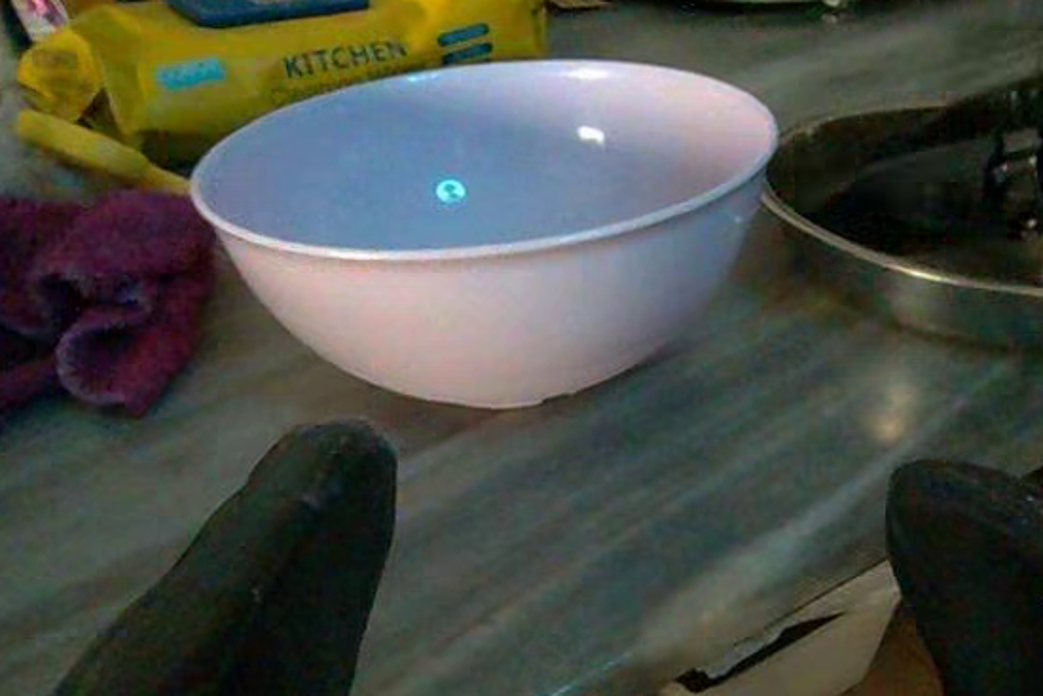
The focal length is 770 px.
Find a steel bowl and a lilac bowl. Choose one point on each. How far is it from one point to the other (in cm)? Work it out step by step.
Steel bowl: at (960, 304), depth: about 21.0 cm
Lilac bowl: at (478, 217), depth: about 24.5 cm
Difference in the image plane: about 14.1 cm
Depth difference = 24.5 - 21.0 = 3.5 cm
Distance = sqrt(difference in the image plane^2 + depth difference^2) = sqrt(14.1^2 + 3.5^2) = 14.5 cm
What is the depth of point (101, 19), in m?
0.339
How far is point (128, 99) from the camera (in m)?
0.329
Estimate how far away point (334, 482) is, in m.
0.080
